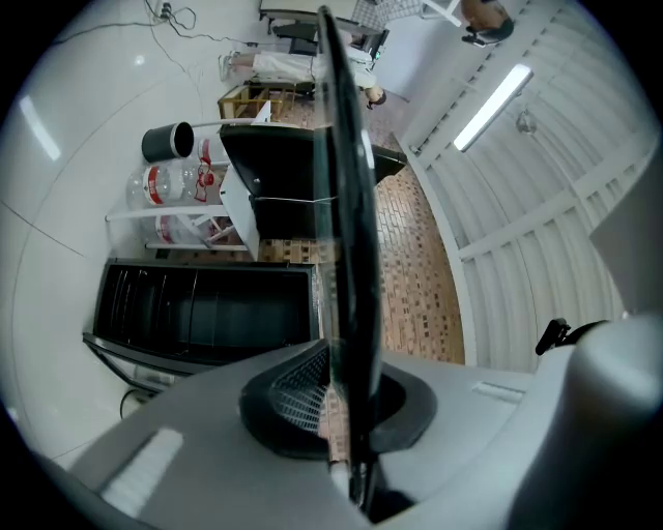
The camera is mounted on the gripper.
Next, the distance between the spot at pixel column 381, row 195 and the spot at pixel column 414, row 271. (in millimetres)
817 millimetres
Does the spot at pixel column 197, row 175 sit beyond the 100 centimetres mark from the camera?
no
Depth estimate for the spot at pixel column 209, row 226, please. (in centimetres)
67.0 centimetres
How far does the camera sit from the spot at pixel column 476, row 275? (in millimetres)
1447 millimetres
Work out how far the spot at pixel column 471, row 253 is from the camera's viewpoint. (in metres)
1.382 metres
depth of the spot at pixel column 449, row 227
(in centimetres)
162.7 centimetres
